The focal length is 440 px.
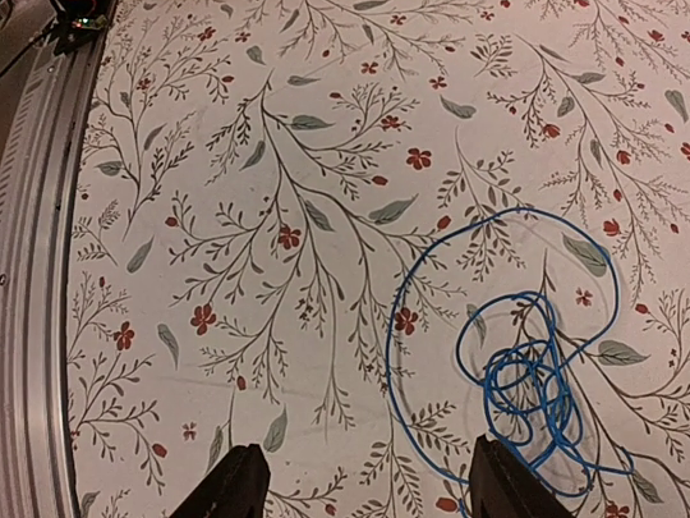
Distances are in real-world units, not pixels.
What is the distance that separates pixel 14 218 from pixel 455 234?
1.272 feet

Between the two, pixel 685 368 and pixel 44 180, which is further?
pixel 44 180

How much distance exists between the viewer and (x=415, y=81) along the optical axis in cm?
29.5

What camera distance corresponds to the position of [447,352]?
0.735 feet

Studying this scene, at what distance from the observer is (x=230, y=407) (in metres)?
0.235

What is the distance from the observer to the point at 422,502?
0.198 meters

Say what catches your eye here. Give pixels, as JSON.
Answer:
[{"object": "blue cable", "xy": [530, 379]}]

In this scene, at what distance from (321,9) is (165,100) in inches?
6.32

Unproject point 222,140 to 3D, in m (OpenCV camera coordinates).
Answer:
(-0.091, -0.088, 0.308)

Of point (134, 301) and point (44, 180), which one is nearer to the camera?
point (134, 301)

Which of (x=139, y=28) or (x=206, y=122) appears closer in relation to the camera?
(x=206, y=122)

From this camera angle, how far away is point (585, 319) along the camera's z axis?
8.44 inches

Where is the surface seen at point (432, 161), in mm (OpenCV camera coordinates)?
(55, -61, 268)

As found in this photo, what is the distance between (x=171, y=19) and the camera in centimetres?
39.3

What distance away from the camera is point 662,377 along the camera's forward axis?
192mm

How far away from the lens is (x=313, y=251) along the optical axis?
0.261 m

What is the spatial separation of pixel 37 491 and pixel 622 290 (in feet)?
1.356

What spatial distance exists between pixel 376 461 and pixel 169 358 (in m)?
0.139
